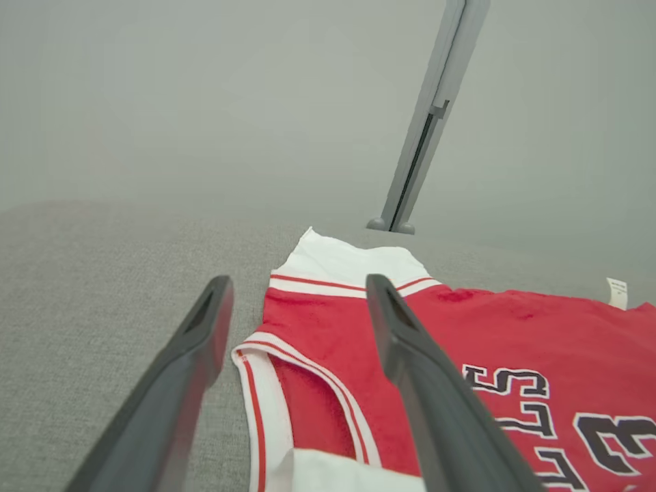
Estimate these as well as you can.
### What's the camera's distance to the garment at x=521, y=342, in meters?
roughly 0.284 meters

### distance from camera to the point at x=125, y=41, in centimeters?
roughly 58.1 centimeters

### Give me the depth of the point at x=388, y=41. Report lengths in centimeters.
roughly 61.6 centimeters

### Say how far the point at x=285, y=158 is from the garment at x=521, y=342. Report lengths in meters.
roughly 0.561 meters

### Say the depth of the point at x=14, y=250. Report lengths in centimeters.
roughly 28.6 centimeters

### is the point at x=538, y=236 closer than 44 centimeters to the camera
no

